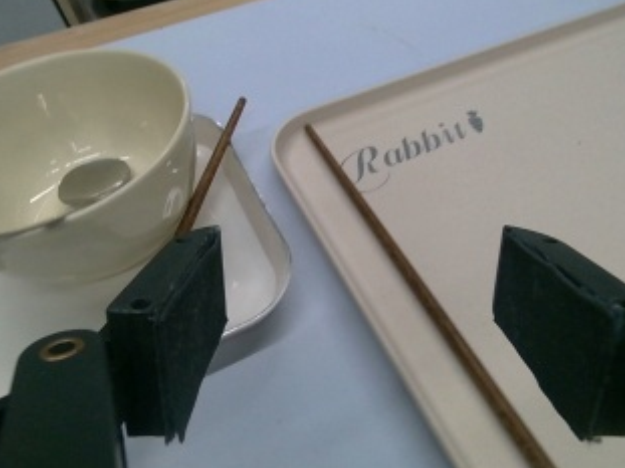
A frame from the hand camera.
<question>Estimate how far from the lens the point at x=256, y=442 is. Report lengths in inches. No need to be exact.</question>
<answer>6 inches</answer>
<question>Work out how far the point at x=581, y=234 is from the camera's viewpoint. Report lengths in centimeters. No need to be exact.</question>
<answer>21 centimeters</answer>
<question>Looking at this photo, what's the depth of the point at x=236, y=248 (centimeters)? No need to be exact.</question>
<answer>22 centimeters</answer>
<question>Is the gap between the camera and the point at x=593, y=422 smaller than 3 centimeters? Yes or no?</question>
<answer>no</answer>
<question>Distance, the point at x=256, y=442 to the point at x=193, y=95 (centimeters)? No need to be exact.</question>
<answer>23 centimeters</answer>
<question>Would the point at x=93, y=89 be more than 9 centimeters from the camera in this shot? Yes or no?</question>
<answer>yes</answer>
